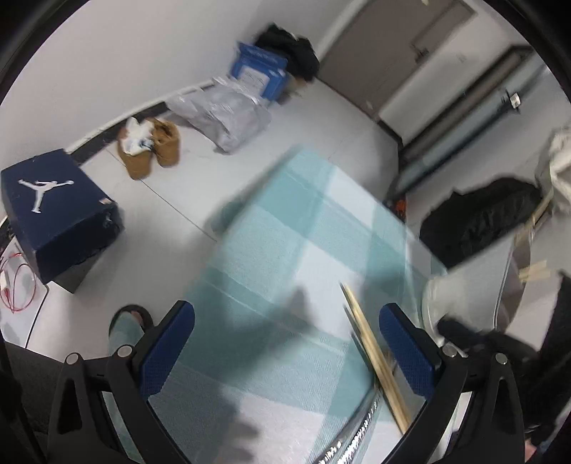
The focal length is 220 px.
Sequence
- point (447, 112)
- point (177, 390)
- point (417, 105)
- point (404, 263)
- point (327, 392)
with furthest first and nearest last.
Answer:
point (417, 105), point (447, 112), point (404, 263), point (327, 392), point (177, 390)

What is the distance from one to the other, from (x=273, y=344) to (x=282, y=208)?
0.331 ft

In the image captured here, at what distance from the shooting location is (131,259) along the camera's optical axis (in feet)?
1.282

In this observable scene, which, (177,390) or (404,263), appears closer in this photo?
(177,390)

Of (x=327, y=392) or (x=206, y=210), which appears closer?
(x=327, y=392)

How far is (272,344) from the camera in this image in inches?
4.78

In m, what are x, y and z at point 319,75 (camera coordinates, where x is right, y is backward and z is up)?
(0.307, -1.531, 1.511)

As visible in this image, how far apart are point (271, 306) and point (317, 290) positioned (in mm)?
39

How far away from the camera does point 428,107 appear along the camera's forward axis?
1.297 m

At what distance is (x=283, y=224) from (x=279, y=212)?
1.0 cm

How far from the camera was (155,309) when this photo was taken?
0.377 meters

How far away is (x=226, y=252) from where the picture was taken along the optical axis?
0.438ft

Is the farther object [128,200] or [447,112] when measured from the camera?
[447,112]

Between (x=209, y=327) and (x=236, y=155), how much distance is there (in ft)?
2.133

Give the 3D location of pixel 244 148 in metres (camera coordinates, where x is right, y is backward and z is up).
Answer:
(-0.139, -0.690, 0.325)

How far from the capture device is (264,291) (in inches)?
5.29

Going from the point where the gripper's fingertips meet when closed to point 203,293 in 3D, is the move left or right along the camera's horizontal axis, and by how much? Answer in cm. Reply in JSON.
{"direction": "left", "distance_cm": 4.5}

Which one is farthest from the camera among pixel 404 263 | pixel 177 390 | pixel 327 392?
pixel 404 263

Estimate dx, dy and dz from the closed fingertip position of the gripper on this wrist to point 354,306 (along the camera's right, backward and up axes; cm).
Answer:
(5.4, -2.9, -1.3)

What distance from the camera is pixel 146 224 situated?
1.435 ft

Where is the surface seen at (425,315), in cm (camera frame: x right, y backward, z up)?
(15.1, -19.3, -7.6)

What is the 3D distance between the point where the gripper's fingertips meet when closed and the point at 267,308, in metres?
0.011

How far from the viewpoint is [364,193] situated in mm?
236

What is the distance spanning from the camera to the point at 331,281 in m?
0.162

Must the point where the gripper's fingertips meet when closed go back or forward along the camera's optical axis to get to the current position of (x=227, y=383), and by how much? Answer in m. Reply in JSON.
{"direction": "back", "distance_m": 0.031}

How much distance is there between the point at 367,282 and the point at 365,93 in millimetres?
1990

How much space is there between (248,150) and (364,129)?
1106 millimetres
